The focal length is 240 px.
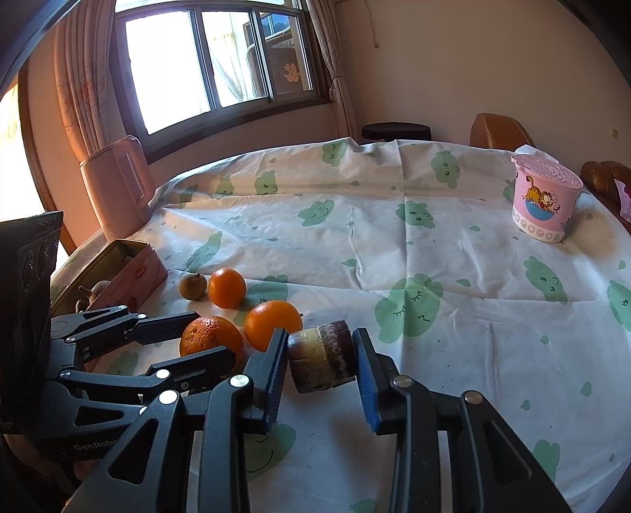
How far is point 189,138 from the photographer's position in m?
1.074

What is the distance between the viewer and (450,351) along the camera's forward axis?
0.445ft

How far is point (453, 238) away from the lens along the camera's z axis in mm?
224

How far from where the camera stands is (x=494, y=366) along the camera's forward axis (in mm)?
118

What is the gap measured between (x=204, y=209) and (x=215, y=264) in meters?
0.186

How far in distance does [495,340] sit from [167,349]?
261mm

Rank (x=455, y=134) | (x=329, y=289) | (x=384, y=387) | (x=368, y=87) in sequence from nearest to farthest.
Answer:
(x=384, y=387), (x=329, y=289), (x=455, y=134), (x=368, y=87)

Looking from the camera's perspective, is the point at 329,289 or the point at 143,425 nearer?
the point at 143,425

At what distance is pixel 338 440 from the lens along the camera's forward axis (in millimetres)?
109

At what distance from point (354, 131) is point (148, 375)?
97.51 inches

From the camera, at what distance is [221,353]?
12.6 cm

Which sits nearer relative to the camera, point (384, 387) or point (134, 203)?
point (384, 387)

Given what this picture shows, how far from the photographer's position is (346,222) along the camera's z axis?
274 millimetres

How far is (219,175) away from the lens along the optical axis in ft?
1.362

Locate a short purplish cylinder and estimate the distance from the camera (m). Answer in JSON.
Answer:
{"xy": [321, 356], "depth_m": 0.102}

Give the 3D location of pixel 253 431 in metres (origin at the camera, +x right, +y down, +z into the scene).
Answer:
(-0.021, 0.053, 0.066)

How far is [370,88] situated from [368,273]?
2524 mm

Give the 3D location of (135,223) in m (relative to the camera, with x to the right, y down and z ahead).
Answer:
(-0.412, -0.109, 0.422)
